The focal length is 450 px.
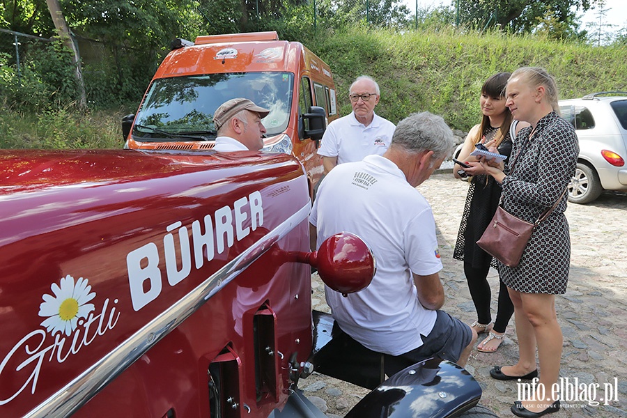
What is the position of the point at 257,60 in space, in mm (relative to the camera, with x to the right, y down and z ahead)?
(-694, -1841, 5570)

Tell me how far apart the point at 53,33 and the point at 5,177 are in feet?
42.9

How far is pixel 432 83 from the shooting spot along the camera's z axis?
51.6ft

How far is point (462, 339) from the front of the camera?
2.19 m

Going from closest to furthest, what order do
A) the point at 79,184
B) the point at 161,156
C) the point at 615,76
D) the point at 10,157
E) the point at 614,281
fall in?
the point at 79,184 → the point at 10,157 → the point at 161,156 → the point at 614,281 → the point at 615,76

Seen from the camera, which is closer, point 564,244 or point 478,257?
point 564,244

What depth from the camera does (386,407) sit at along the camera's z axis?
5.21ft

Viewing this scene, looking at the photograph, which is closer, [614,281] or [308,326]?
[308,326]

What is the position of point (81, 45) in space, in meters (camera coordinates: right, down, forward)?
(-6.34, -4.47, 12.31)

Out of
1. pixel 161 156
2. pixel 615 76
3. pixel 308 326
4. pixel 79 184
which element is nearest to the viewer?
pixel 79 184

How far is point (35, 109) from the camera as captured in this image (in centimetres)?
983

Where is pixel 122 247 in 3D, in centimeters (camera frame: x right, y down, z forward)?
(-31, 6, 73)

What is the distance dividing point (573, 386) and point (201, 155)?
2.85 metres

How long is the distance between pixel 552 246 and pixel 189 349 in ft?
7.00

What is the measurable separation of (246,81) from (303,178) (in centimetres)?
387

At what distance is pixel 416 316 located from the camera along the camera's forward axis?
2.07m

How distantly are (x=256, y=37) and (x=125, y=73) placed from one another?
7.78 meters

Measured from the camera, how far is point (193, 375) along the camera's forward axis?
3.27 ft

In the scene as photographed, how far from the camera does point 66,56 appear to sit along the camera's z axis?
11062 millimetres

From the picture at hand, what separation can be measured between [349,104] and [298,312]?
42.6 ft

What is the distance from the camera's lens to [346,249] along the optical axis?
152 cm

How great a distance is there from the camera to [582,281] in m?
4.71
